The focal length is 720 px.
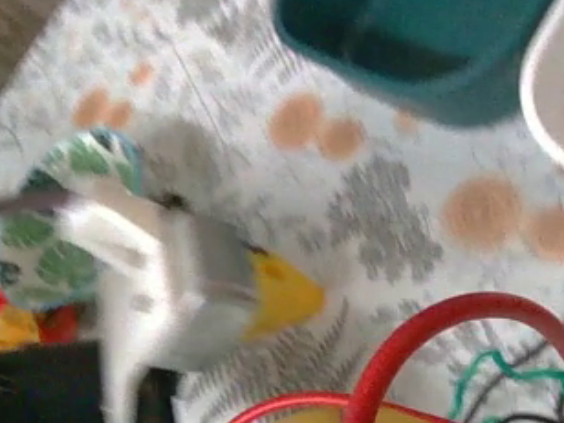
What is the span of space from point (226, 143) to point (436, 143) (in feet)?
0.511

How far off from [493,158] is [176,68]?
27.7 centimetres

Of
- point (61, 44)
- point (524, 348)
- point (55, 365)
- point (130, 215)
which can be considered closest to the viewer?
point (130, 215)

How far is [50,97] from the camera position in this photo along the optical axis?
636 millimetres

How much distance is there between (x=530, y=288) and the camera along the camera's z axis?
326 mm

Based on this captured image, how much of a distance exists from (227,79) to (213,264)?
0.953 feet

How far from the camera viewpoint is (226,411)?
15.69 inches

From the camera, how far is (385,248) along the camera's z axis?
38.1 centimetres

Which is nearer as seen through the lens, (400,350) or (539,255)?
(400,350)

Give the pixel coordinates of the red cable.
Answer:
(469, 317)

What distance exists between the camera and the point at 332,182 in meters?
0.418

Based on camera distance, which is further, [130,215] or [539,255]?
[539,255]

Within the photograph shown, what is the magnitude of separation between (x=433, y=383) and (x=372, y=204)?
0.347ft

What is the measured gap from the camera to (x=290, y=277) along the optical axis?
0.349 metres

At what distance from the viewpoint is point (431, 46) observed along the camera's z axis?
41.1 cm

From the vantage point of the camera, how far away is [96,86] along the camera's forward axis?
1.973 ft

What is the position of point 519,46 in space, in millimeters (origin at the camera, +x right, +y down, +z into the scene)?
(106, -74, 309)

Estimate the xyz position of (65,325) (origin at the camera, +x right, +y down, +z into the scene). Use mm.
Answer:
(-139, 73, 478)
